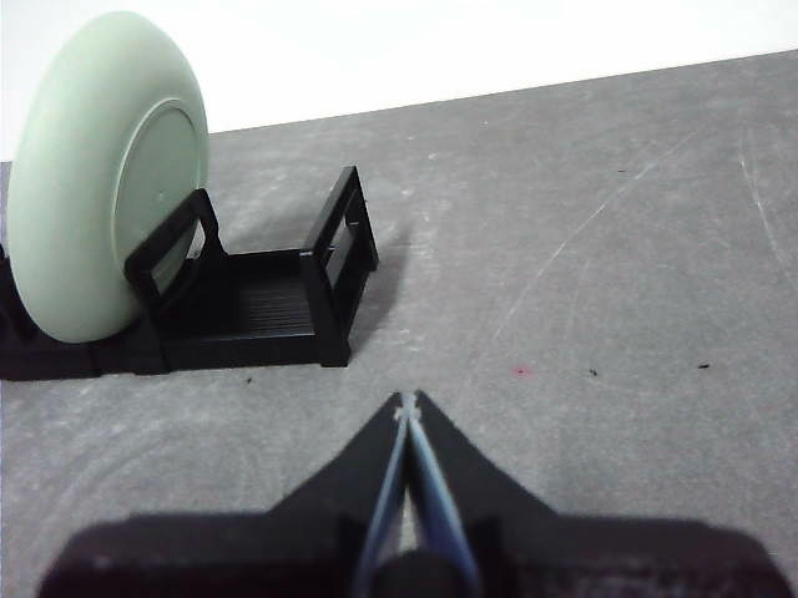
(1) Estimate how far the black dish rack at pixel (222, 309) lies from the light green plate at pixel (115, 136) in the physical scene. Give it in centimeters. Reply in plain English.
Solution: The straight-line distance between the light green plate at pixel (115, 136) and the black dish rack at pixel (222, 309) is 14.7 cm.
